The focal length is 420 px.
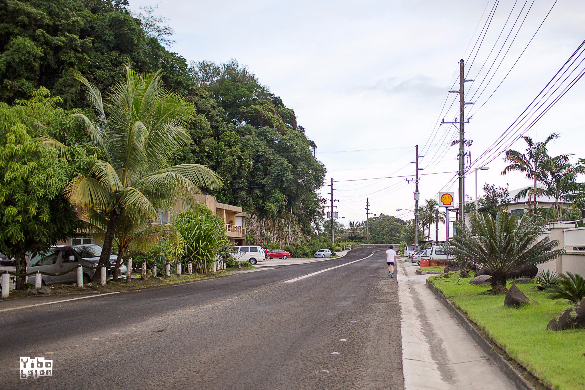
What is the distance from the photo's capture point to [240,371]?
5.38m

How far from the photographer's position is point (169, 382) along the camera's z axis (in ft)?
16.1

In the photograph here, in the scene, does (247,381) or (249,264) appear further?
(249,264)

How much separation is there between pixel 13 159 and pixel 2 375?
885 centimetres

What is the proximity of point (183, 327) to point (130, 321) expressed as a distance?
1.34 metres

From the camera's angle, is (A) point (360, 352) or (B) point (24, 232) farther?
(B) point (24, 232)

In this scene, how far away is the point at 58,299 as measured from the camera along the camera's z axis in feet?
39.1

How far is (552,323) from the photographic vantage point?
6.95 m

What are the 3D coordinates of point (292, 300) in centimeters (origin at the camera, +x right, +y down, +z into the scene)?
(1, 304, 1202)

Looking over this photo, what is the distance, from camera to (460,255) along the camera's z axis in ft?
42.0

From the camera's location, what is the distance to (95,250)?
1717 centimetres

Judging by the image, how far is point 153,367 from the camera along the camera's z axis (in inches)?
215

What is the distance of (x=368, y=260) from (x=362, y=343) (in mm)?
39524

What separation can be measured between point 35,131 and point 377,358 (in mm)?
12359

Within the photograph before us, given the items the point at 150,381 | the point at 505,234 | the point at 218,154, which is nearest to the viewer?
the point at 150,381

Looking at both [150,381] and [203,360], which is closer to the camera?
[150,381]

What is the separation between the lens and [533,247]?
11633mm

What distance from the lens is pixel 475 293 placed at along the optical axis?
12.2 meters

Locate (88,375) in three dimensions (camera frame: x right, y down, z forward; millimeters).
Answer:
(-2479, 2198, 5070)

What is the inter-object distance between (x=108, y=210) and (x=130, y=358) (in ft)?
33.0

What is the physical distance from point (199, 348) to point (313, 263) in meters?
33.3

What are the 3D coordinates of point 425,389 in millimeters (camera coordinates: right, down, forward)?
(1615, 2361, 5062)

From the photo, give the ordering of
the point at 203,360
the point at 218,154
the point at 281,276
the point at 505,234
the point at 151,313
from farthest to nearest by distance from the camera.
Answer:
the point at 218,154
the point at 281,276
the point at 505,234
the point at 151,313
the point at 203,360
